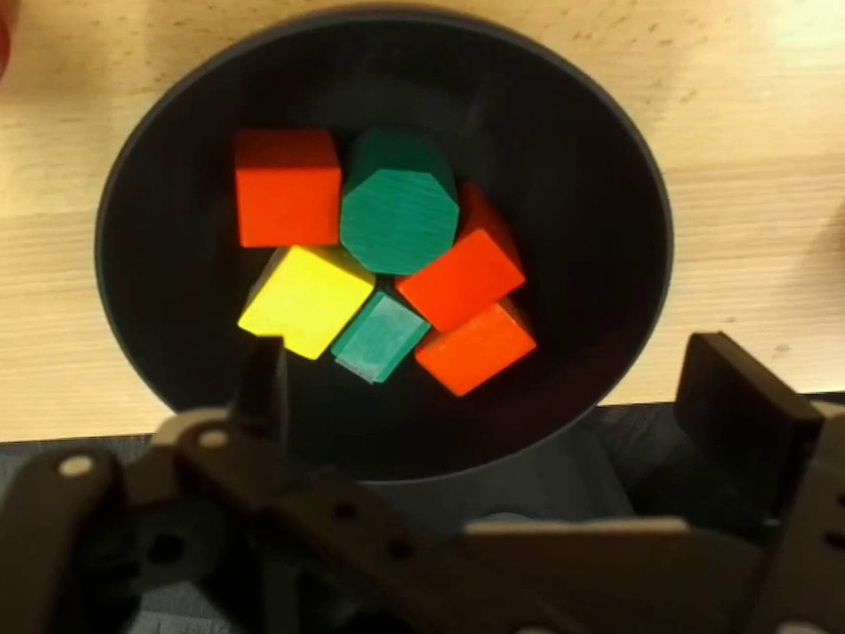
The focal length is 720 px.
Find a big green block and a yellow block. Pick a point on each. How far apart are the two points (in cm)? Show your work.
Big green block: at (400, 220), depth: about 22.4 cm
Yellow block: at (307, 297), depth: about 24.7 cm
Gap in the image plane: about 3.9 cm
Depth gap = 24.7 - 22.4 = 2.3 cm
Straight-line distance = sqrt(gap in the image plane^2 + depth gap^2) = sqrt(3.9^2 + 2.3^2) = 4.5 cm
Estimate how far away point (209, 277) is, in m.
0.25
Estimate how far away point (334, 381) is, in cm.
28.5
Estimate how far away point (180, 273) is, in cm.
23.6
